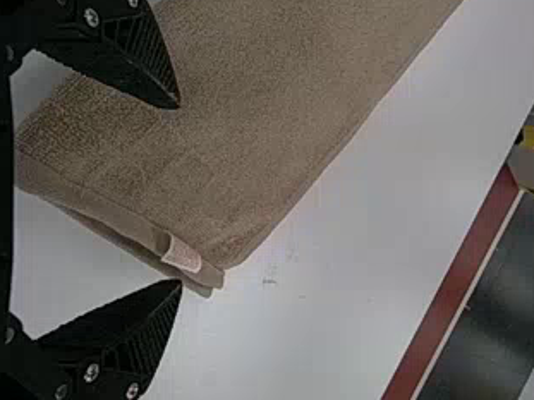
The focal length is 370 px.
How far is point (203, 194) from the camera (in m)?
0.258
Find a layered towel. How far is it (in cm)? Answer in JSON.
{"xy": [184, 181], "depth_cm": 24.6}
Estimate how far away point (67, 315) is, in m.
0.227
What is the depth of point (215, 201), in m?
0.266
